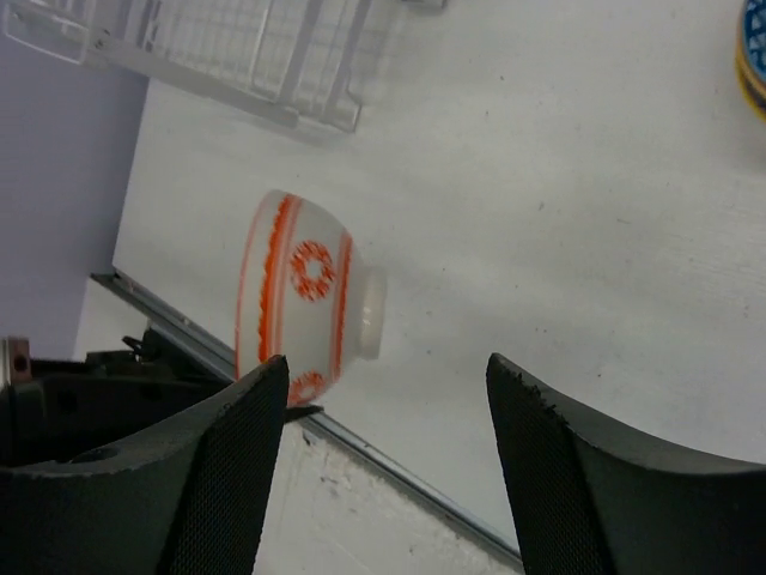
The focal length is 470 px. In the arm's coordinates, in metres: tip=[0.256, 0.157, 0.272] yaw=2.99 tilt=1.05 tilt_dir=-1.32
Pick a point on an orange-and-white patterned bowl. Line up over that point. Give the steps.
Orange-and-white patterned bowl: pixel (309, 300)
Spot straight below the gripper: (578, 331)
Gap right in the image ≈ -0.064 m
Gap up in the image ≈ 0.019 m
Image right, in the arm's axes = (cos(yaw), sin(yaw)) = (cos(2.99), sin(2.99)) = (-0.989, 0.151)
Image up, in the arm's axes = (-sin(yaw), cos(yaw)) = (-0.151, -0.989)
Move = gap right × image right + gap up × image up = -0.064 × (-0.989, 0.151) + 0.019 × (-0.151, -0.989) = (0.060, -0.028) m
Target = tip + move = (0.256, 0.157) + (0.060, -0.028) = (0.316, 0.129) m
Length of the move = √(0.060² + (-0.028)²) = 0.066 m
Lined up already (within 0.02 m)? 0.066 ≥ 0.02, so no
